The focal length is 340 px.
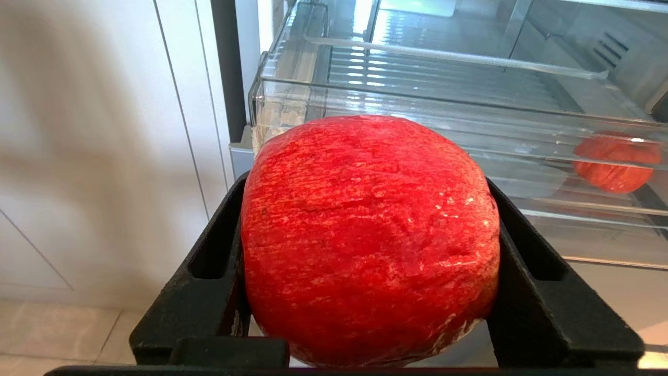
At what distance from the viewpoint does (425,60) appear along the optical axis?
0.56 m

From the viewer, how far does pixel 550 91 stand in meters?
0.58

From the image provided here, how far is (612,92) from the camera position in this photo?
0.50 meters

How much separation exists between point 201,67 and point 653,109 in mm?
640

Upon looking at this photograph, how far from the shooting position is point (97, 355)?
39.95 inches

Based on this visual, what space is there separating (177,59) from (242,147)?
0.529 feet

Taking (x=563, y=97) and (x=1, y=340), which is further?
(x=1, y=340)

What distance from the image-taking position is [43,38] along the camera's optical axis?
471 millimetres

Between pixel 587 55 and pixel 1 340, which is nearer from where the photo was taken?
pixel 587 55

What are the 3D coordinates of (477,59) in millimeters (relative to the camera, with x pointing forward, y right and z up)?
(545, 230, 211)

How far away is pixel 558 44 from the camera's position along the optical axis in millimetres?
550

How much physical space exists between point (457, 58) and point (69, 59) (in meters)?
0.60

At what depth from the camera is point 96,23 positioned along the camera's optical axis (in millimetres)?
457

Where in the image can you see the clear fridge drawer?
(417,102)

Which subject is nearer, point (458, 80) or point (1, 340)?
point (458, 80)

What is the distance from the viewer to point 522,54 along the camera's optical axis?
22.02 inches

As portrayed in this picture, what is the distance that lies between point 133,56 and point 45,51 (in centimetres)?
12.5

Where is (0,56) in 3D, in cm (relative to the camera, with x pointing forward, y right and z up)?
(48.9, -49.3, 19.5)
